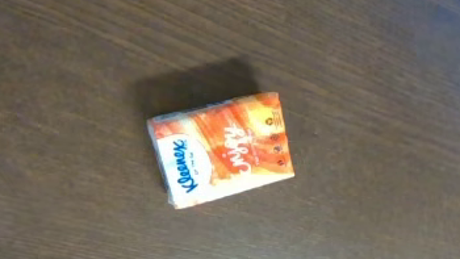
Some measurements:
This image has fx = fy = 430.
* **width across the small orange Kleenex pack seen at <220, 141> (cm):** 5.1
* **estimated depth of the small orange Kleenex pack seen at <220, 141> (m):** 0.240
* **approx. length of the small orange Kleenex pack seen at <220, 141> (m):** 0.075
